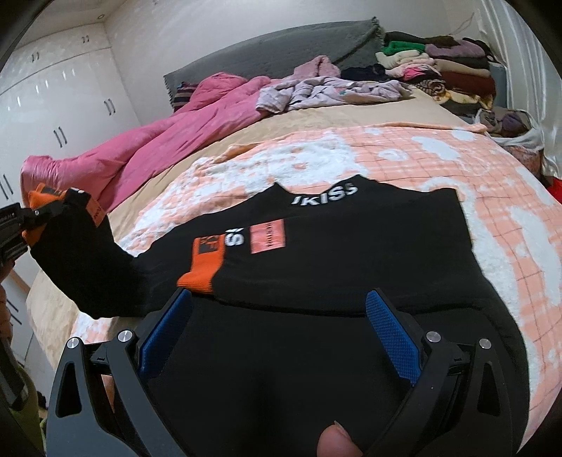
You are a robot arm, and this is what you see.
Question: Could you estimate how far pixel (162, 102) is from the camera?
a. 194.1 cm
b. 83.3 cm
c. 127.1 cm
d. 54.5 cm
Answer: a

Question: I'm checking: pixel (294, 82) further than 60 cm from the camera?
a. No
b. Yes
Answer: b

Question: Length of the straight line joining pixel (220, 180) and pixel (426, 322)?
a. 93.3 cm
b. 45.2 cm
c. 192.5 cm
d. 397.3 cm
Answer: b

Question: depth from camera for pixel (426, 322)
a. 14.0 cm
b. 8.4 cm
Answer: a

